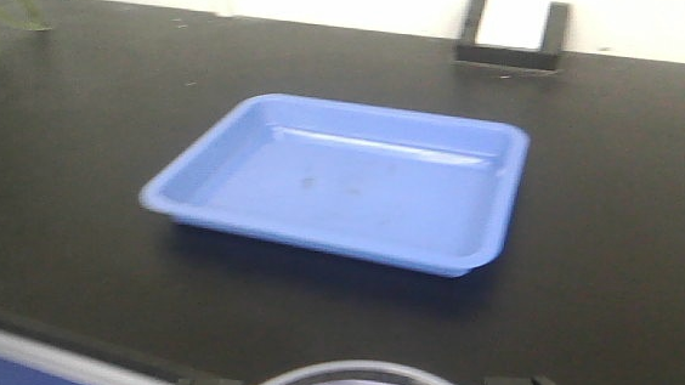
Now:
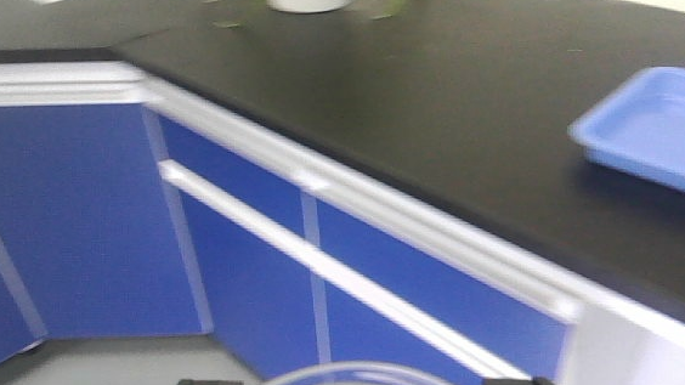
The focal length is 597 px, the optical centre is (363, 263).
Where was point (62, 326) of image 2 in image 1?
out of view
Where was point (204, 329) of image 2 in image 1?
out of view
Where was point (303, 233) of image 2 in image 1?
out of view
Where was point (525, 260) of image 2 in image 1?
[92, 363]
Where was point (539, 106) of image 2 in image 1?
[132, 160]
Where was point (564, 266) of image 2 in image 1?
[125, 365]
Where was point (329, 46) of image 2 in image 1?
out of view
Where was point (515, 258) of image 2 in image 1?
[82, 362]
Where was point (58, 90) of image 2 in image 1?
out of view
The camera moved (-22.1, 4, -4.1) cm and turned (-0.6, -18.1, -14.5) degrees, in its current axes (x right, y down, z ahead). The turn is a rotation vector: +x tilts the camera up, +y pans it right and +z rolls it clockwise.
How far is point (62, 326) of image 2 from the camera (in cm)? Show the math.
In image 1: out of view, so can't triangulate
Depth ~ 138.3 cm
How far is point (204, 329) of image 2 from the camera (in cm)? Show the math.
In image 1: out of view, so can't triangulate
Depth ~ 138.9 cm
